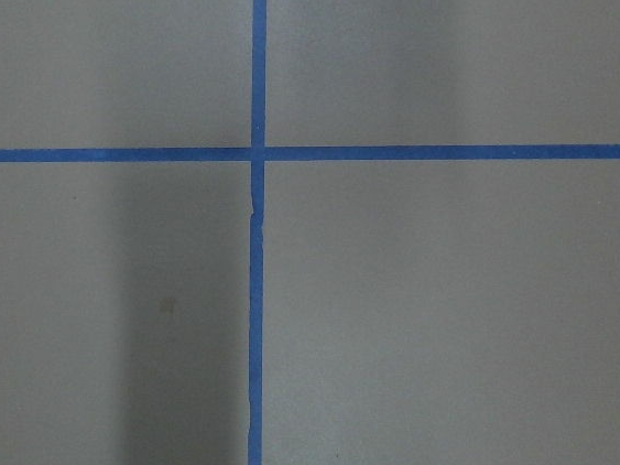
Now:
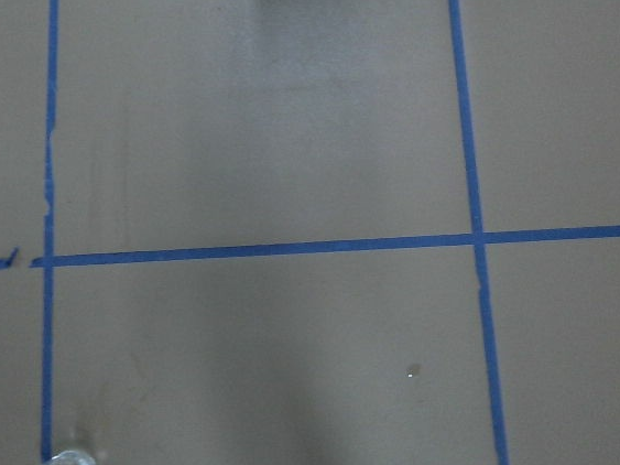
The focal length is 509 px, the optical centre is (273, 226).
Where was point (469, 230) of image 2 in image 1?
[248, 143]
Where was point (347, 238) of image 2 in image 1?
[105, 144]
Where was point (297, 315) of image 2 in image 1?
[41, 232]
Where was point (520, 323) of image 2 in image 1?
[293, 257]
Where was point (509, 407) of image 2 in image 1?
[269, 351]
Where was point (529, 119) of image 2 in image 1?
[335, 7]
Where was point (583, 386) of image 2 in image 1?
[355, 333]
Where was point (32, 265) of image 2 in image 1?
out of view
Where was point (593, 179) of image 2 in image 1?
[401, 88]
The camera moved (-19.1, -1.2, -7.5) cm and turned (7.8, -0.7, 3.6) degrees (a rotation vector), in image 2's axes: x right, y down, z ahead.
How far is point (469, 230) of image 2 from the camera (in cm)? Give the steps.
In image 1: (248, 143)
Lens distortion: small
Without the rotation = (248, 143) rotated by (-7.8, 0.7, -3.6) degrees = (252, 215)
Parallax in x = 252 − 469 = -217 px
Pixels from centre = 252 − 273 = -21 px
Depth = (focal length × move right − pixels from centre × move ahead) ÷ parallax = (509 × (-19.1) − (-21) × (-7.5)) ÷ (-217) = (-9721.9 − 157.5) ÷ (-217) = -9879.4 ÷ (-217) = 45.5 cm
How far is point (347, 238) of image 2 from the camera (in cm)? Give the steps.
In image 1: (105, 144)
Lens distortion: small
Without the rotation = (105, 144) rotated by (-7.8, 0.7, -3.6) degrees = (111, 224)
Parallax in x = 111 − 347 = -236 px
Pixels from centre = 111 − 273 = -162 px
Depth = (focal length × move right − pixels from centre × move ahead) ÷ parallax = (509 × (-19.1) − (-162) × (-7.5)) ÷ (-236) = (-9721.9 − 1215) ÷ (-236) = -10936.9 ÷ (-236) = 46.3 cm
